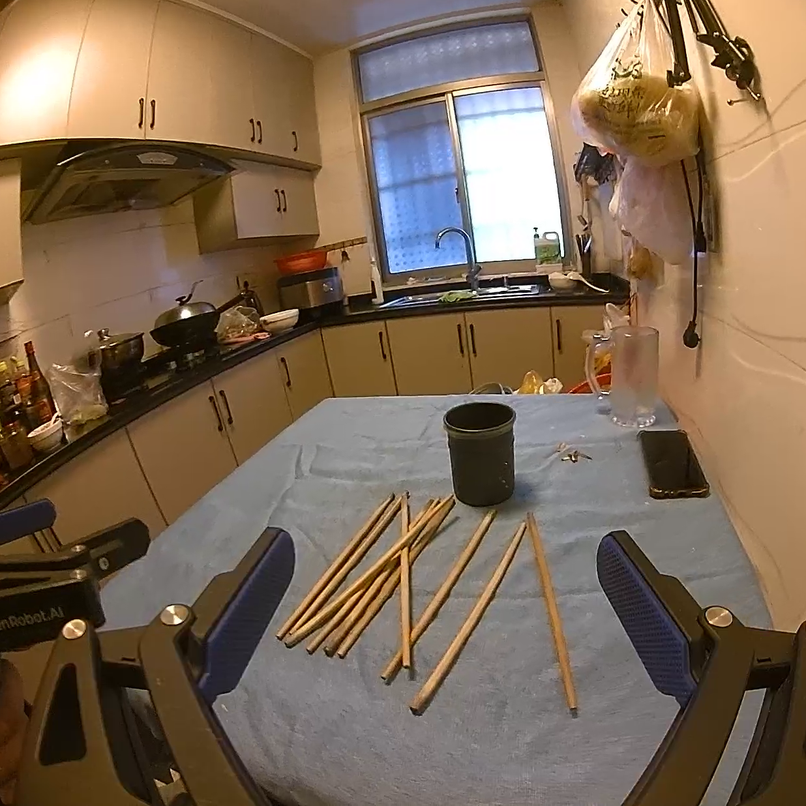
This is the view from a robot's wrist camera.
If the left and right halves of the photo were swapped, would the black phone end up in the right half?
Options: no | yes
no
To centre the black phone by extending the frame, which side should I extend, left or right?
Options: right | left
right
